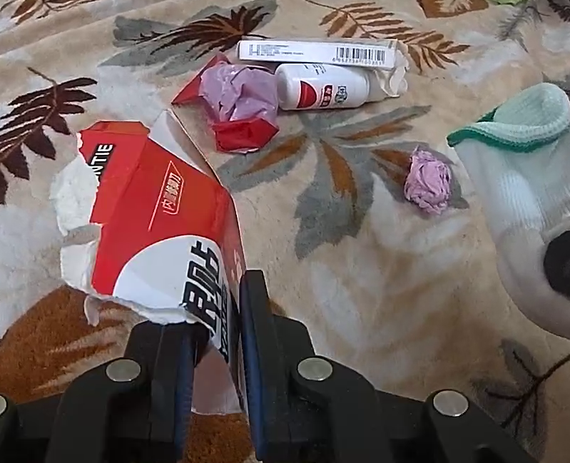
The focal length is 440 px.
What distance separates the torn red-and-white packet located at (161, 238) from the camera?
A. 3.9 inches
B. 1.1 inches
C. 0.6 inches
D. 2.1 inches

A

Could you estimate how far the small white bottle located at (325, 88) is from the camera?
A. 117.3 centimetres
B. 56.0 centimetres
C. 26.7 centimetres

C

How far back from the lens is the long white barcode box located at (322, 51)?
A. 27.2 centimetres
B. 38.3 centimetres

A

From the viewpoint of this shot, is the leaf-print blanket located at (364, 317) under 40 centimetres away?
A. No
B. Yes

B

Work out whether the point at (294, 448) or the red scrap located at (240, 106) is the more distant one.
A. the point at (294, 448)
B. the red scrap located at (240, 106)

B

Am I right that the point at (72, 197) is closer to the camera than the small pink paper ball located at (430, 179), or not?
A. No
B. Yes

B

